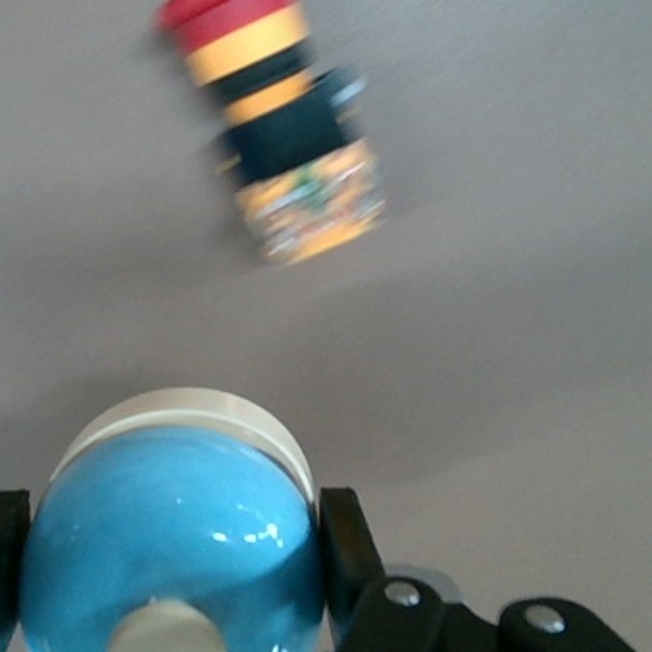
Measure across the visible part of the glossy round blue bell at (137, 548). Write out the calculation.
True size ≈ 5.3 cm
Edge pixels: (25, 548), (316, 548)
Apparent size = 316 - 25 = 291 px
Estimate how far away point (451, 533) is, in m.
0.24
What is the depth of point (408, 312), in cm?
23.0
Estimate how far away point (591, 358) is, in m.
0.23
